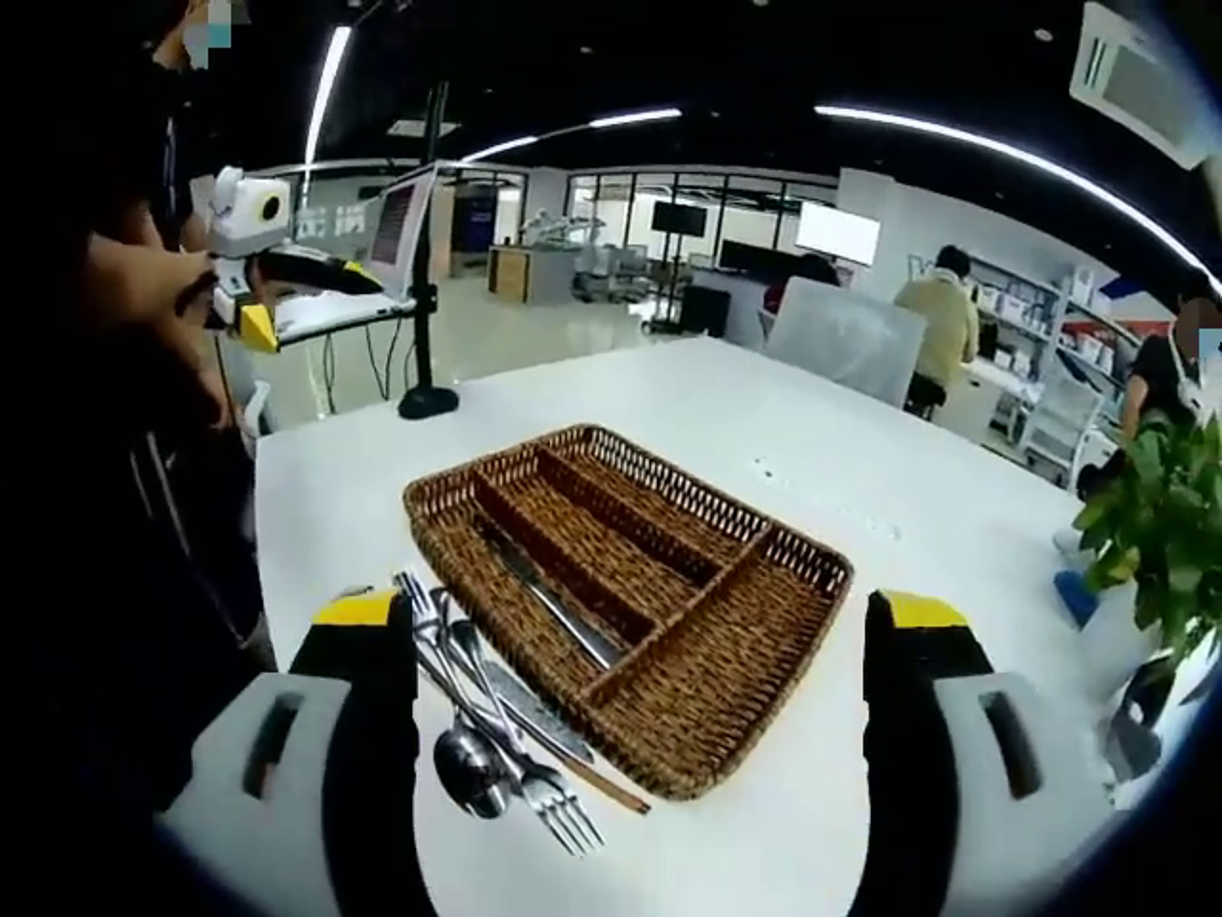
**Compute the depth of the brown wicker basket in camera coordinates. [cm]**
31.5

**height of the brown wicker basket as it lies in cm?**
4.7

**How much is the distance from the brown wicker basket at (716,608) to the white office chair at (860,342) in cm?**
94.5

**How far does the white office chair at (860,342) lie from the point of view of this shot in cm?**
97.7

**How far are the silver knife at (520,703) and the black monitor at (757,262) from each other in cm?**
535.9

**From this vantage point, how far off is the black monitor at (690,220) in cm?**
404.5

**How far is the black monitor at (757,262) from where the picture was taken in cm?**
476.1

